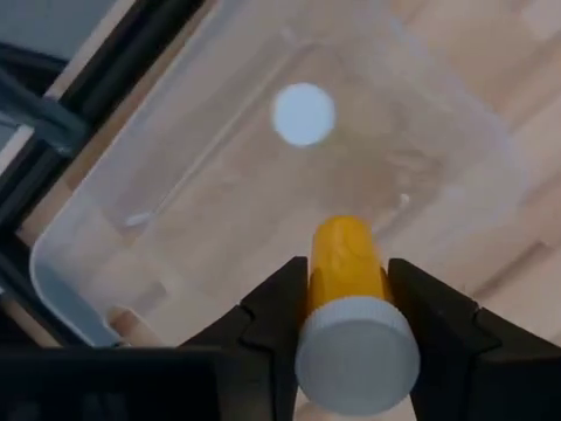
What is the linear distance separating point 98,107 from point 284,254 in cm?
14.5

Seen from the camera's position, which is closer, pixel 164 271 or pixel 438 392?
pixel 438 392

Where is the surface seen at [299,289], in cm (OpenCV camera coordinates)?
(0.5, 1.8, 8.7)

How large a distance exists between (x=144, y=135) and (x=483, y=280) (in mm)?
231

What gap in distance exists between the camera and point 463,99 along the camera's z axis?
0.20m

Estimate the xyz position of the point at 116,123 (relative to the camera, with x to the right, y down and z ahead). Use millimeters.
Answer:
(-104, -56, 253)

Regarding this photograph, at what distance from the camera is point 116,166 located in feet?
0.85

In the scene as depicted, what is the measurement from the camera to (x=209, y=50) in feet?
0.76

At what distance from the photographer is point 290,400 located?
83mm

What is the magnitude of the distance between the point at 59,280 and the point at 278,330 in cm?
26.9

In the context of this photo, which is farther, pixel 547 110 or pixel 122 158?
pixel 122 158

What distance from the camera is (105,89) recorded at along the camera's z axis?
23.6cm

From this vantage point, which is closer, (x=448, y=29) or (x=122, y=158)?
(x=448, y=29)

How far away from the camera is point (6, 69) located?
0.24 metres

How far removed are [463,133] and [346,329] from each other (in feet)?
0.58

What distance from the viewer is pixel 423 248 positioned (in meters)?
0.22

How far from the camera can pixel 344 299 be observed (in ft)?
0.25
